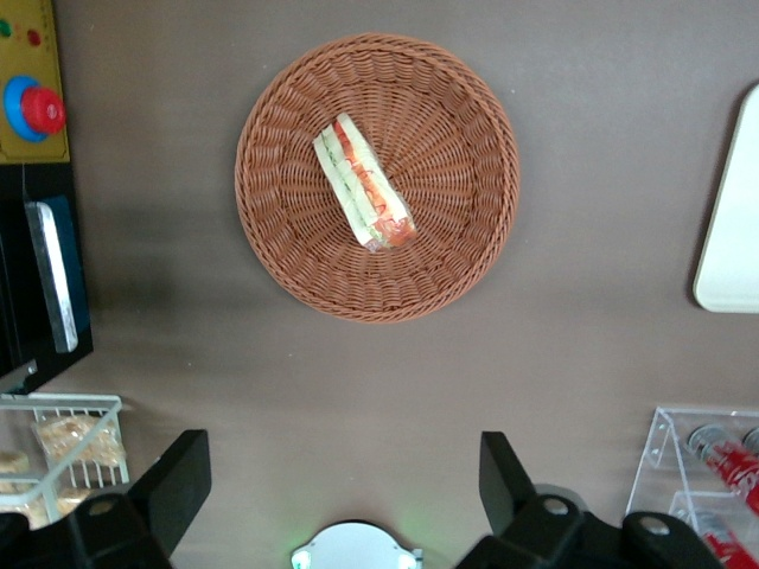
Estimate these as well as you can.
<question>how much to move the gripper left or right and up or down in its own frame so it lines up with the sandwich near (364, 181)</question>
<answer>left by 0.3 centimeters; up by 10.8 centimeters</answer>
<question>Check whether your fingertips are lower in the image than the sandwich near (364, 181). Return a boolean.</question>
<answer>true</answer>
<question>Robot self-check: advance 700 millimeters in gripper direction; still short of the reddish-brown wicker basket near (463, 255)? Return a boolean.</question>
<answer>false</answer>
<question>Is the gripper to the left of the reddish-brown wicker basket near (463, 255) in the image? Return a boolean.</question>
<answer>true</answer>
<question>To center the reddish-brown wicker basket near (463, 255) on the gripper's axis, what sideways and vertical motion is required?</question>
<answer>right by 10.5 centimeters; up by 3.2 centimeters</answer>
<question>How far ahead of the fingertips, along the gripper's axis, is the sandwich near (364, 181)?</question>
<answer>29.4 centimeters</answer>
